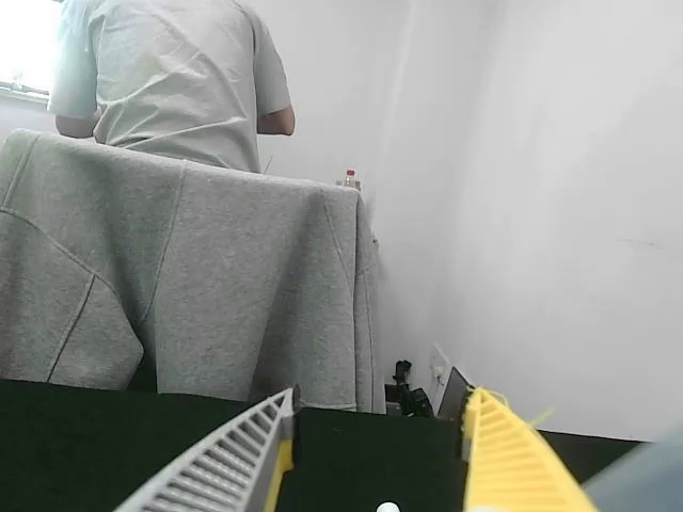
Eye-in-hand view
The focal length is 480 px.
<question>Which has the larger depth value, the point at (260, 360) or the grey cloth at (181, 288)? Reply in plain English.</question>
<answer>The point at (260, 360) lies farther out.</answer>
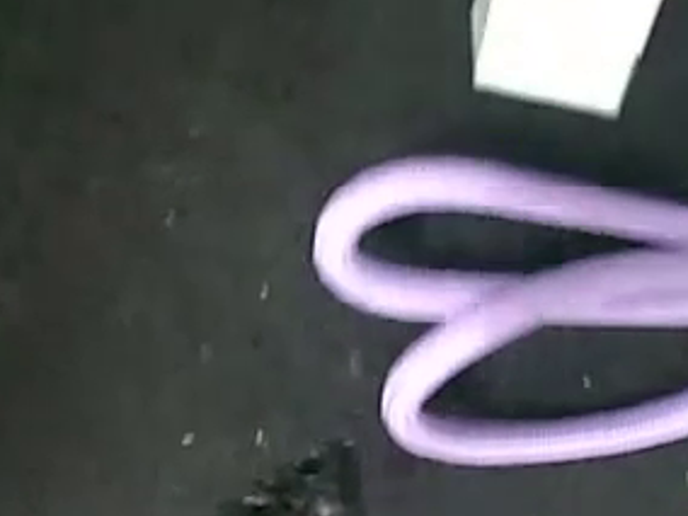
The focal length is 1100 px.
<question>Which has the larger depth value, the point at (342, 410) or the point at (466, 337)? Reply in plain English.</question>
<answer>The point at (342, 410) lies farther out.</answer>
